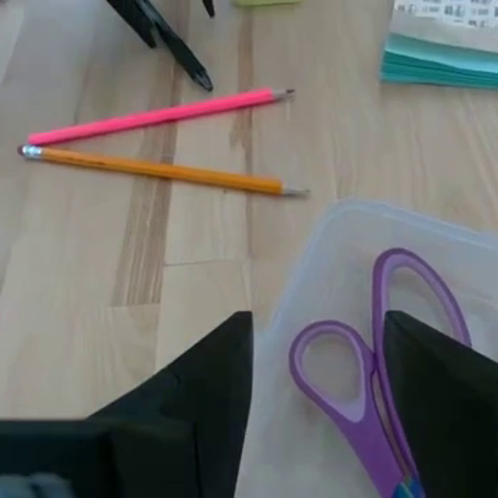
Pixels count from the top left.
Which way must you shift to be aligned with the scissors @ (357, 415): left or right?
Right.
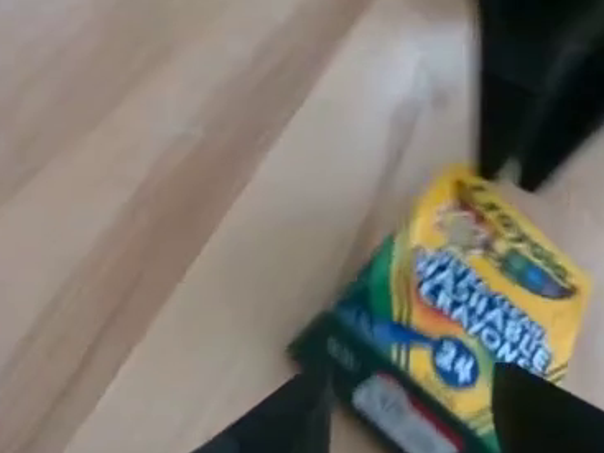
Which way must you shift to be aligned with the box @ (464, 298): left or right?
Right.
